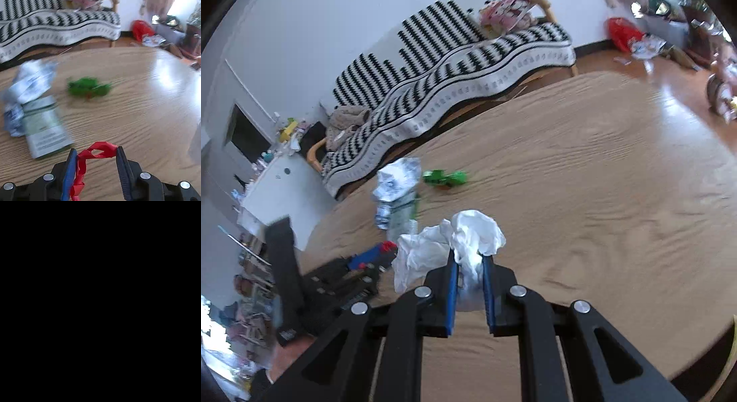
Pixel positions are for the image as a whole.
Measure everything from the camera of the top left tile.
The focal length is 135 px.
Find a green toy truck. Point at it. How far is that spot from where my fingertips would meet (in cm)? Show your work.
Where the fingertips would meet: at (94, 153), depth ≈ 13.1 cm
Green toy truck: at (89, 87), depth ≈ 22.0 cm
Ahead = object depth - fingertip depth = 22.0 - 13.1 = 8.9 cm
Right of the fingertips ≈ -0.9 cm
Down from the fingertips ≈ -8.6 cm
Straight-line distance = √(ahead² + right² + down²) = √(8.9² + (-0.9)² + (-8.6)²) = 12.4 cm
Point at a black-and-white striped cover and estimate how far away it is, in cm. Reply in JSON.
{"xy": [24, 30], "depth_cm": 57.7}
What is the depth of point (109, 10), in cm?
84.4
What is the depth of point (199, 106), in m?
0.265
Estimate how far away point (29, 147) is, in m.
0.173
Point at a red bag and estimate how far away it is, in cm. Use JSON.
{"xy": [140, 30], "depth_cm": 169.6}
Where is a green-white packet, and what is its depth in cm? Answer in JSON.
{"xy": [45, 129], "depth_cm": 18.0}
